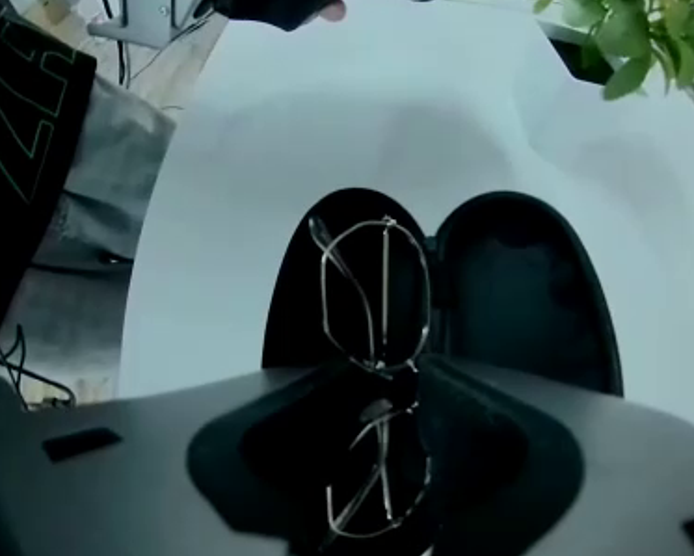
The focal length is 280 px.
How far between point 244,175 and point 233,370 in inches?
4.66

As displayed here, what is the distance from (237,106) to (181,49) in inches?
62.84

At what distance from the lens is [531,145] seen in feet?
0.51

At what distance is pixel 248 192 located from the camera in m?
0.17

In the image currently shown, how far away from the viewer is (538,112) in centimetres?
16.2

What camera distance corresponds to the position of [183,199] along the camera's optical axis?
176 millimetres

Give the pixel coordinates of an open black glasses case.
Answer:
(434,281)

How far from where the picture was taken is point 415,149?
16.3 cm

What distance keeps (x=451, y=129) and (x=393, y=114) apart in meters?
0.04

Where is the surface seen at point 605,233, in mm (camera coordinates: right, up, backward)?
(171, 22, -139)

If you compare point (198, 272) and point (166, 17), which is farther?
point (198, 272)

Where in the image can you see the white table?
(266, 144)

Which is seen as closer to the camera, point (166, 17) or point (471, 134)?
point (166, 17)

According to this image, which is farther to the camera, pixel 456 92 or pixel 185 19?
pixel 456 92

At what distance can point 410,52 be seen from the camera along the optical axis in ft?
0.60

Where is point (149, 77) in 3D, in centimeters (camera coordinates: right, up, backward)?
(-105.8, 95.3, -106.7)

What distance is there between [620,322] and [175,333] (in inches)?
10.51

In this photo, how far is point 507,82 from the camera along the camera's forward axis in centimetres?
16.8

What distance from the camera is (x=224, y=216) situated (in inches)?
6.63
